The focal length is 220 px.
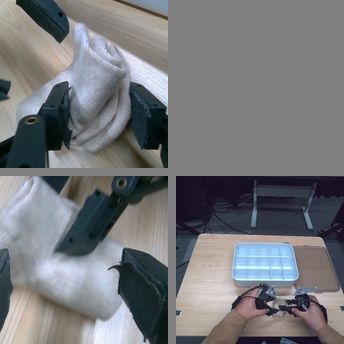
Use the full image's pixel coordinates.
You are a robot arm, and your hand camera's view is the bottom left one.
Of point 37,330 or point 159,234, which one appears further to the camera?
point 159,234

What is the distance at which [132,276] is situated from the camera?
9.3 centimetres

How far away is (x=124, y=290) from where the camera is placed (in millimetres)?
100

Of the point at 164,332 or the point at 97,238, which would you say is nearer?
the point at 164,332

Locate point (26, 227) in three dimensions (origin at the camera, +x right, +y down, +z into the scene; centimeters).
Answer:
(-3.0, -1.7, 11.2)

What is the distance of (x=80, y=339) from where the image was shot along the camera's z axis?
5.23 inches

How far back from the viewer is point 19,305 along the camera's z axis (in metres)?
0.132

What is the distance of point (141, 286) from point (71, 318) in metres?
0.064

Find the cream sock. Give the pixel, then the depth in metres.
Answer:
[58,255], 0.125 metres

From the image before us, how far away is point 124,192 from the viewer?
0.346ft

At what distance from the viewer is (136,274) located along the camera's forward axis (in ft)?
0.294

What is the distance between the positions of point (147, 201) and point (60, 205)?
88mm

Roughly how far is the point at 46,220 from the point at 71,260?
0.086 ft

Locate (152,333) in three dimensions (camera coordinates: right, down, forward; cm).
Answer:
(2.4, 2.6, 8.1)

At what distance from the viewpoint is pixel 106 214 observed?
115 mm

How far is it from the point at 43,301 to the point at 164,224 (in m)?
0.111

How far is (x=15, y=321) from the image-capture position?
12.7 cm

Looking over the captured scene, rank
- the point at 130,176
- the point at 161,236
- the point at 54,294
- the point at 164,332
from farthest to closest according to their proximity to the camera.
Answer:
the point at 161,236, the point at 54,294, the point at 130,176, the point at 164,332
